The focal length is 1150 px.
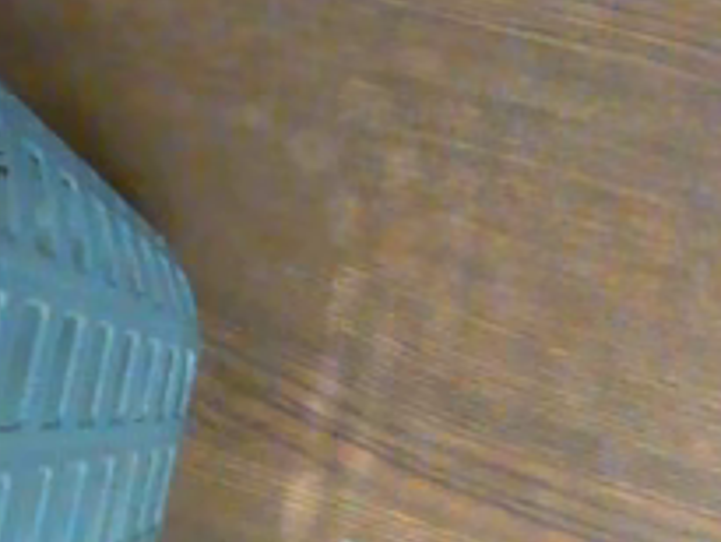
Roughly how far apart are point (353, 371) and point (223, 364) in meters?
0.048

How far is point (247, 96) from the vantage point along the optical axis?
16.94 inches

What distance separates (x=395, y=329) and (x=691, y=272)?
0.104 metres

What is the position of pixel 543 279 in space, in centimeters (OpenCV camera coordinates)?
(6.4, 0.3, 40.1)

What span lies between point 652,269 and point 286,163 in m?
0.137

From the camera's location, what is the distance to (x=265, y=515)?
40.7 centimetres

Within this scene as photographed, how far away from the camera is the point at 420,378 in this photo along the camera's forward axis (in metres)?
0.404

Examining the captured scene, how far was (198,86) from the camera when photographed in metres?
0.434

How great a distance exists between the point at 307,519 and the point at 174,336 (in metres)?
0.086

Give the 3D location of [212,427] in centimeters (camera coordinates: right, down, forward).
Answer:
(-5.4, 5.7, 41.5)

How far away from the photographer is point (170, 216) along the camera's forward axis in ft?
1.406

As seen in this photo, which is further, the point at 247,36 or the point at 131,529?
the point at 247,36

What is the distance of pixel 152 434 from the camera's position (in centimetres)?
37.1

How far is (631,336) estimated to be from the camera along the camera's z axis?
15.47 inches

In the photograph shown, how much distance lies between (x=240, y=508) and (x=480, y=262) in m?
0.123

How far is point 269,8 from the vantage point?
434 mm

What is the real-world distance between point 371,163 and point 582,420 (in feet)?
0.388

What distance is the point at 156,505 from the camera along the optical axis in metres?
0.400

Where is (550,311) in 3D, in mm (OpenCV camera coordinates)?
(66, 14, 399)
